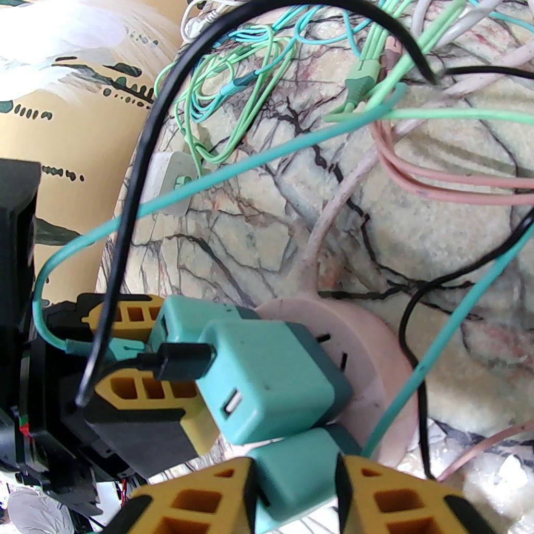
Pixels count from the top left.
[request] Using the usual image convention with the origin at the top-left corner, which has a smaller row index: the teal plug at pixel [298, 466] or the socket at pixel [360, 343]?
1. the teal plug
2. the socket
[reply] 2
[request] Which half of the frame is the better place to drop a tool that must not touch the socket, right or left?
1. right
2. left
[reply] 2
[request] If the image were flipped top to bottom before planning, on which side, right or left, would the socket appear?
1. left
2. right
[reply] 2
